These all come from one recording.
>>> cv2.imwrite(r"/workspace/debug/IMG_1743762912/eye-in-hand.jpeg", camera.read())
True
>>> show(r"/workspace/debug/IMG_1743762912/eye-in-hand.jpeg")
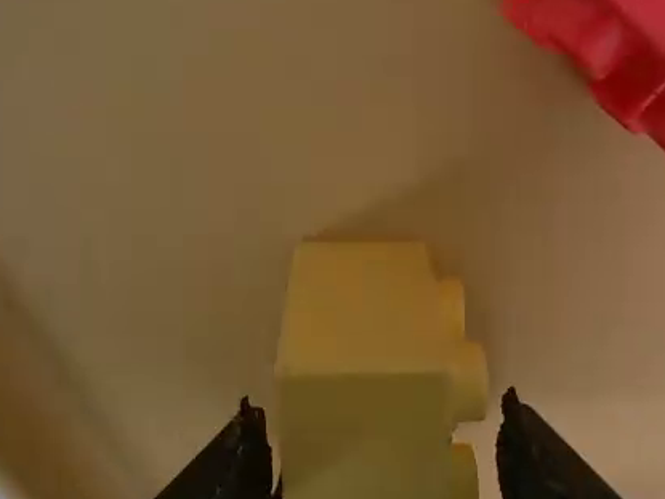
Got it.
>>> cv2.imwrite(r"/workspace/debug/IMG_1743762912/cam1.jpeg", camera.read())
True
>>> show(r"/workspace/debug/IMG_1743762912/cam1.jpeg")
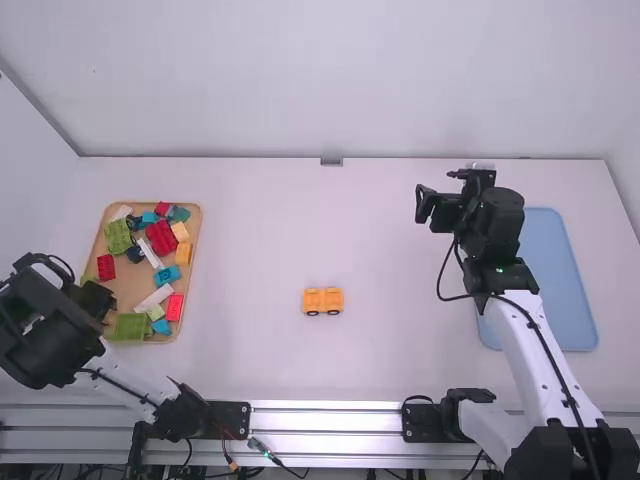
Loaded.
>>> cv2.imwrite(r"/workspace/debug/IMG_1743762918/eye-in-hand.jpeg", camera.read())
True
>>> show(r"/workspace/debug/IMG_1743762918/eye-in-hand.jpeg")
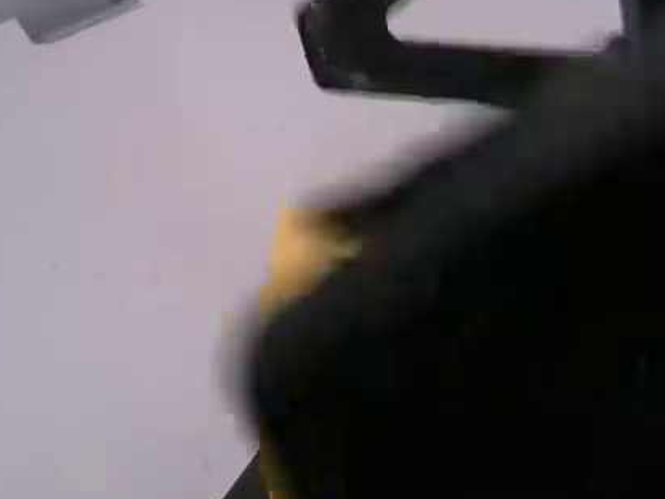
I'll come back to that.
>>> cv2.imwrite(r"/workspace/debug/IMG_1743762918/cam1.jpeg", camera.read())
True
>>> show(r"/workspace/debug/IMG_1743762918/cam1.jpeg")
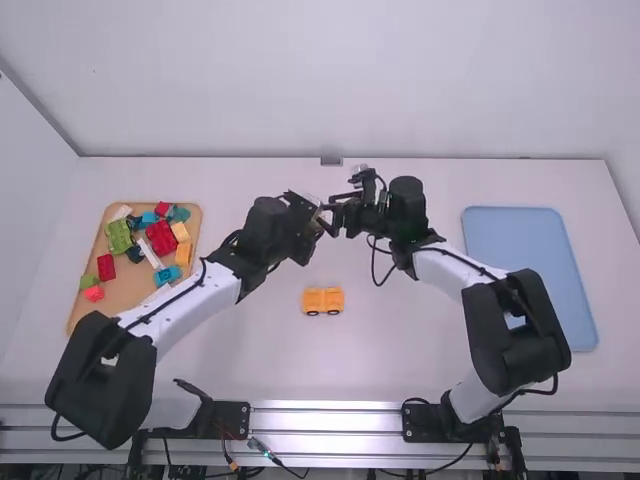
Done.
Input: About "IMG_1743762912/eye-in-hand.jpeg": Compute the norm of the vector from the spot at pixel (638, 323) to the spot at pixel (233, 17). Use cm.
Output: 8 cm.
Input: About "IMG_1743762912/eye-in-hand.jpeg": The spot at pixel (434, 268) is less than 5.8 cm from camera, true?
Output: No.
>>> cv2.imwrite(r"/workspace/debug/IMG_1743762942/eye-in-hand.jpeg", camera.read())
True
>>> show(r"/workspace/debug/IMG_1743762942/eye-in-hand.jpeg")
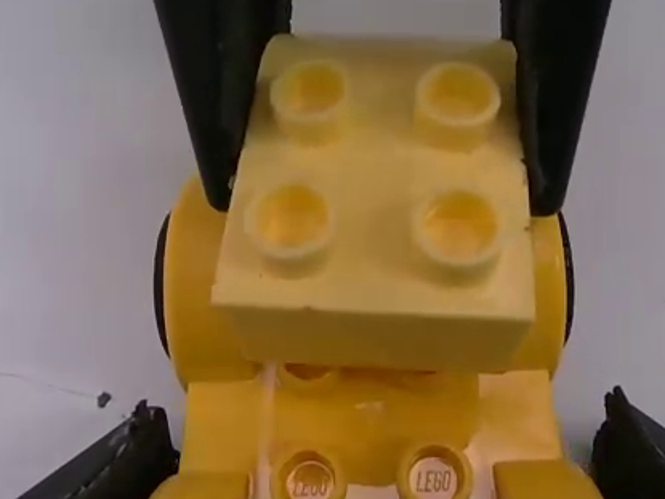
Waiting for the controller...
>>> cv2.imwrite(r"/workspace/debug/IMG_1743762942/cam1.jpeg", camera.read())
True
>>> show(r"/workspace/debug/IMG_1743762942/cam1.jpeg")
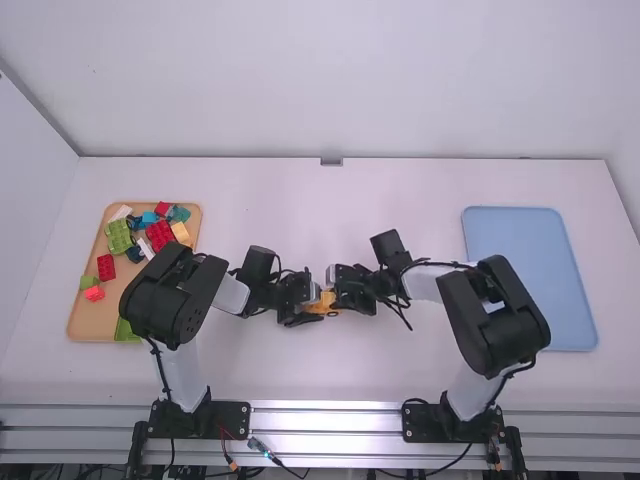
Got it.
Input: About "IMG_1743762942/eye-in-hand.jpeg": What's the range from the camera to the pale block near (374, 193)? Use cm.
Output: 7 cm.
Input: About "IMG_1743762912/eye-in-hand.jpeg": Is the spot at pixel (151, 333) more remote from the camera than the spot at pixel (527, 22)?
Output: Yes.
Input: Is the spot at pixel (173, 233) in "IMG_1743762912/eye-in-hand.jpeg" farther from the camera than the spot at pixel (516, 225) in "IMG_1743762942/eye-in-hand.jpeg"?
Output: Yes.
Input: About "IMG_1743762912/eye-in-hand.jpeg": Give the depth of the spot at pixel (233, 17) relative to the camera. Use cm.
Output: 9 cm.
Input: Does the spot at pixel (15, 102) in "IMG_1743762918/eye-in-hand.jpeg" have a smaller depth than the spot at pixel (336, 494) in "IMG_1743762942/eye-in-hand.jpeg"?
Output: No.
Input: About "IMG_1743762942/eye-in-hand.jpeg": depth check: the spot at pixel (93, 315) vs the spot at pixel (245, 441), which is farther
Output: The spot at pixel (93, 315).
